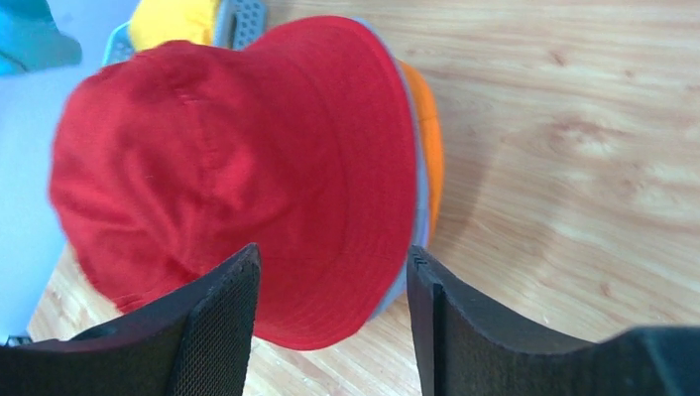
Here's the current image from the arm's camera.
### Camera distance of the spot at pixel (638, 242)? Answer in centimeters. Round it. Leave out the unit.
30

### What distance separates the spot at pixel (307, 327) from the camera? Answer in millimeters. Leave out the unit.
270

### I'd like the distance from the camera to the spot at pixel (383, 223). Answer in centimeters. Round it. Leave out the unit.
25

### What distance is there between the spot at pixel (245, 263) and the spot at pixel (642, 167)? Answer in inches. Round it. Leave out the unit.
12

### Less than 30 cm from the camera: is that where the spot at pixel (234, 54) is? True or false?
true

